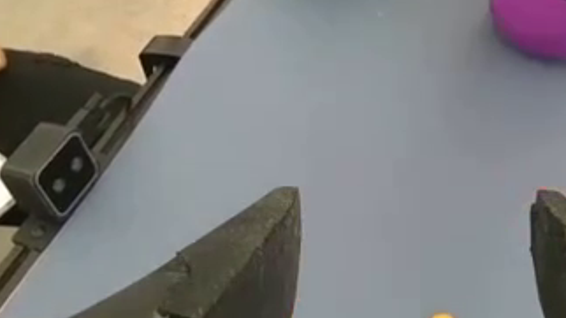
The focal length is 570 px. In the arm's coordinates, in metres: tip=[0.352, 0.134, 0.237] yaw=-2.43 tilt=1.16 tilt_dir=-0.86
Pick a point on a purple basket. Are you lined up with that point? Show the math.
Purple basket: pixel (552, 11)
Going straight down, the gripper lands: below the picture
Offset right in the picture ≈ 0.138 m
Offset up in the picture ≈ 0.316 m
Picture right, in the arm's axes = (cos(yaw), sin(yaw)) = (cos(-2.43), sin(-2.43)) = (-0.757, -0.653)
Picture up, in the arm's axes = (-sin(yaw), cos(yaw)) = (0.653, -0.757)
Move = offset right × picture right + offset up × picture up = 0.138 × (-0.757, -0.653) + 0.316 × (0.653, -0.757) = (0.102, -0.329) m
Goal = tip + move = (0.352, 0.134) + (0.102, -0.329) = (0.454, -0.195) m
Length of the move = √(0.102² + (-0.329)²) = 0.344 m
Lined up (within 0.02 m)? 0.344 ≥ 0.02, so no
